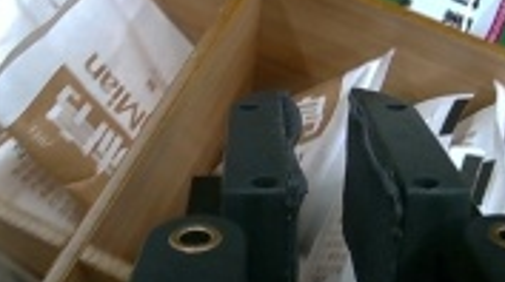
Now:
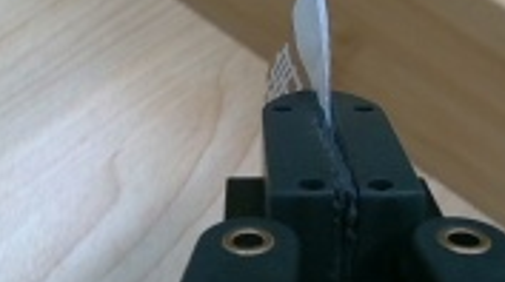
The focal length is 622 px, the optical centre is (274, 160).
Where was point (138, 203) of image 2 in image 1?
out of view
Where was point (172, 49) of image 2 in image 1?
out of view
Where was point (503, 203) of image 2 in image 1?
out of view
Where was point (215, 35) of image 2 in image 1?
out of view
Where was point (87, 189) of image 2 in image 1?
out of view
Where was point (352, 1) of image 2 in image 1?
out of view
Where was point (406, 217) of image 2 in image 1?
on the gripper
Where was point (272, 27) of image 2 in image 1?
out of view
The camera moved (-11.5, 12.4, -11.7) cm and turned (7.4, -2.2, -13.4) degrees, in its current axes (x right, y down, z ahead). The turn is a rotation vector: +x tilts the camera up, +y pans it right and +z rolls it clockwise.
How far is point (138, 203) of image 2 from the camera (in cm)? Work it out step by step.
In image 1: out of view, so can't triangulate
Estimated depth ≈ 19.3 cm
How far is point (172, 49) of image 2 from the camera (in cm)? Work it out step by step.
In image 1: out of view, so can't triangulate
Estimated depth ≈ 23.1 cm
